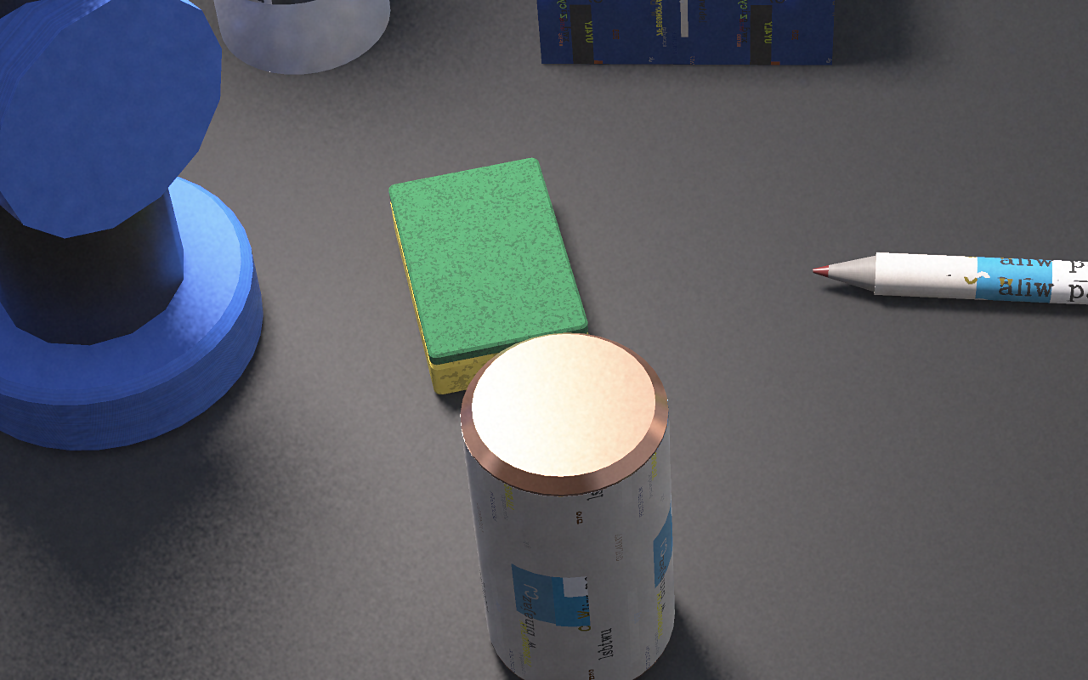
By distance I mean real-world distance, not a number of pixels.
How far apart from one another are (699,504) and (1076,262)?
0.180m

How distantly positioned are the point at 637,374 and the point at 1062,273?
9.24 inches

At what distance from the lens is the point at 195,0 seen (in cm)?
109.3

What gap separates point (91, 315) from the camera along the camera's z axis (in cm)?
90.4

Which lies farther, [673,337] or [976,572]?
[673,337]

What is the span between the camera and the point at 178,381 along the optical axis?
2.987ft

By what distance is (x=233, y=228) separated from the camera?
37.41 inches

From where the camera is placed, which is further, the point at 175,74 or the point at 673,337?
the point at 673,337

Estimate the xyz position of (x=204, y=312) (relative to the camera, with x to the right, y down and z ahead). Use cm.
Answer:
(-12.8, -1.0, 92.2)

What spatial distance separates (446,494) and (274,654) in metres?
0.090

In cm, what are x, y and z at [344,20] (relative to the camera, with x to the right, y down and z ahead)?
(-8.5, -13.6, 104.3)

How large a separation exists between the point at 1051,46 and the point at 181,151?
0.394m

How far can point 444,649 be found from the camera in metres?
0.858

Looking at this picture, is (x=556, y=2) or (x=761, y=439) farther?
(x=556, y=2)

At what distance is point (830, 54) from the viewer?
3.400 ft

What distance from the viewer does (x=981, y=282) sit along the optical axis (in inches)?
36.96

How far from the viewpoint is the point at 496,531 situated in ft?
2.568
